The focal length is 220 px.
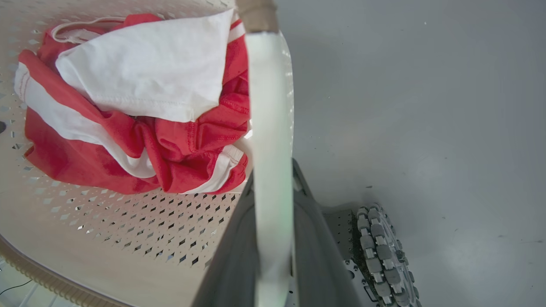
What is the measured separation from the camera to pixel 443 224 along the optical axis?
0.301 metres

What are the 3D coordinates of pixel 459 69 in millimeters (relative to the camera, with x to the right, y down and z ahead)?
(218, -98, 242)

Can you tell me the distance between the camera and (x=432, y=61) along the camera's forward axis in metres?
0.244

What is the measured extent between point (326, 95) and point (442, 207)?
22.5 cm

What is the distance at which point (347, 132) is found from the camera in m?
0.295

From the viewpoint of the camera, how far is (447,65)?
9.59 inches

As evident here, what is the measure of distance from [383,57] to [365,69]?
0.023 metres

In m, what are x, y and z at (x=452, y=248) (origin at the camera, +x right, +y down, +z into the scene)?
(0.272, 0.144, 0.317)

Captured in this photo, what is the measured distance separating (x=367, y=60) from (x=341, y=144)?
11.1cm

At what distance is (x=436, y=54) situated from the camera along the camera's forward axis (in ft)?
0.807

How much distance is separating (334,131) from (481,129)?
17.2 cm

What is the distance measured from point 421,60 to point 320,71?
0.386 feet

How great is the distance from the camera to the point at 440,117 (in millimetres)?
256

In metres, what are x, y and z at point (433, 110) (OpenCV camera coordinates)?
(0.194, -0.052, 0.256)

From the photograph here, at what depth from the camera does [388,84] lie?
10.22 inches

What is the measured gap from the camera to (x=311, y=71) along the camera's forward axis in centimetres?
28.0

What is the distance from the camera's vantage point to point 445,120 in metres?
0.256

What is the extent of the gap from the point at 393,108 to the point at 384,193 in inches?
4.82
